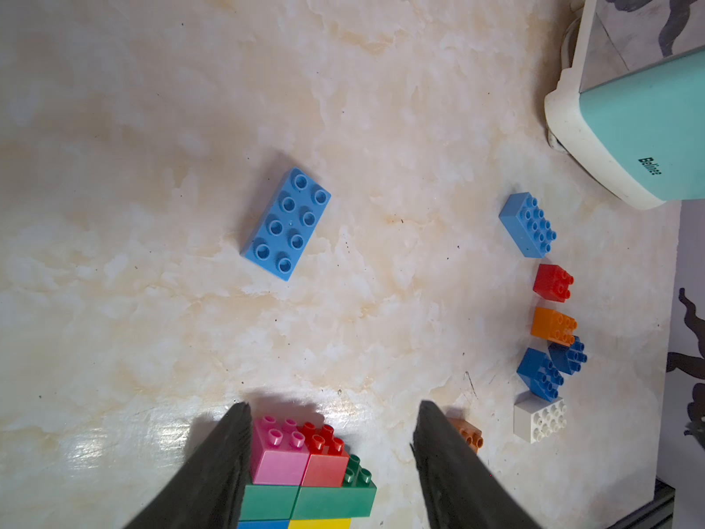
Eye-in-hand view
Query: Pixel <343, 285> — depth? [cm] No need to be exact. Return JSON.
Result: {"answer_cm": 23}
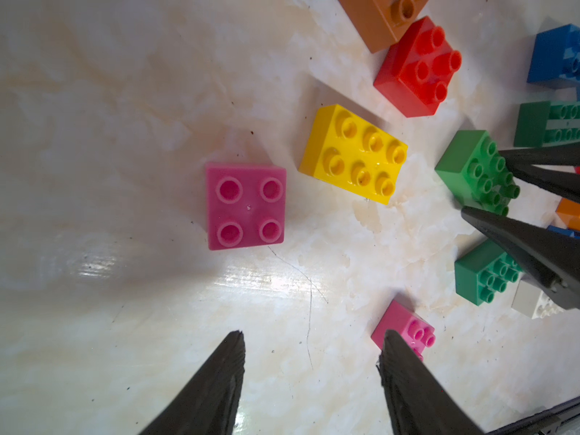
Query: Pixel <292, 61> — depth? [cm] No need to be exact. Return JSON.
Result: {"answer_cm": 11}
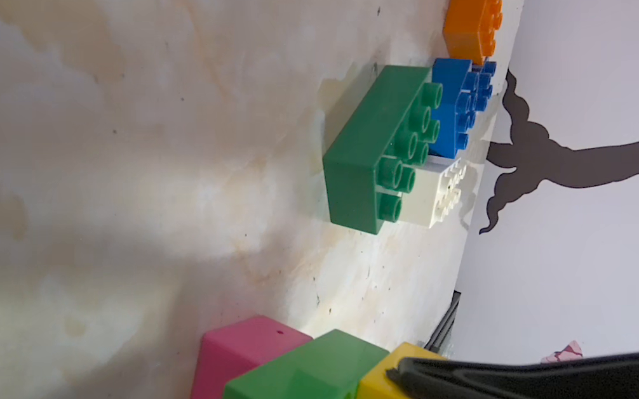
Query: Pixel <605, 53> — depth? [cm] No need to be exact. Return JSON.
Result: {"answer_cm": 67}
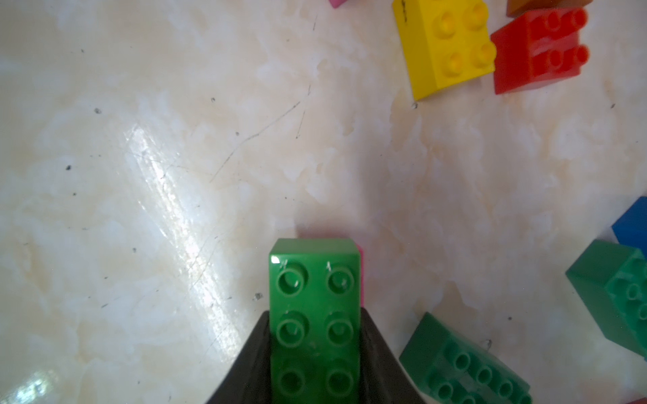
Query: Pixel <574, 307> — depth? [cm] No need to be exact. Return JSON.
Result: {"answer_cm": 15}
